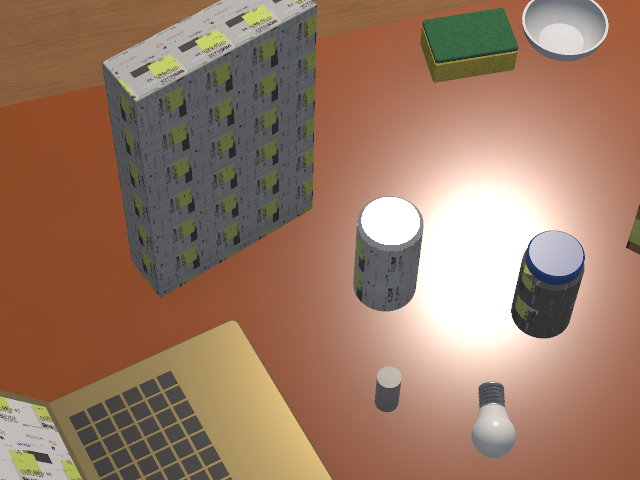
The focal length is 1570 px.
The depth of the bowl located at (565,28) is 185 cm.
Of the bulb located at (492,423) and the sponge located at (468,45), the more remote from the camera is the sponge.
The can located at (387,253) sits 154 cm from the camera.
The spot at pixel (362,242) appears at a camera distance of 155 cm.
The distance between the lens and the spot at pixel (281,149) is 157 cm.
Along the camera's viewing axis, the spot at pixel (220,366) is 158 cm out.
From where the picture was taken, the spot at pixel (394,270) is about 156 cm away.
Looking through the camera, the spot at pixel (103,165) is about 173 cm away.
